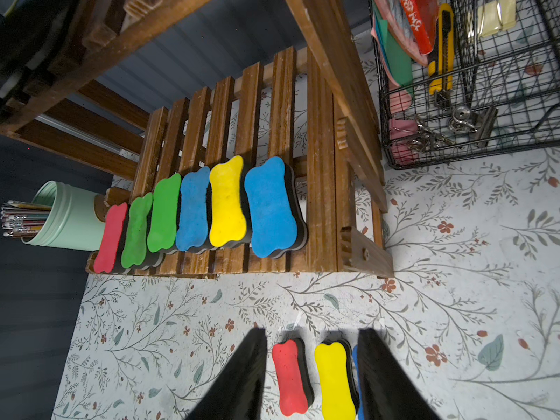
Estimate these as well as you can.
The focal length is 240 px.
Input: In this wrist-cam shot, is the yellow eraser located at [332, 359] right of the fingers? Answer yes or no.
Output: Yes.
Input: you're the gripper. is the blue eraser located at [192, 225] less than 13 inches from your fingertips? Answer yes or no.
Output: Yes.
Input: Left of the end effector or right of it, where's the red eraser located at [104, 264]?
Output: left
Input: Looking at the wrist camera feed, what's the up/down separation between the yellow eraser located at [332, 359] and the gripper's pointing line in inches?
Output: down 7.0
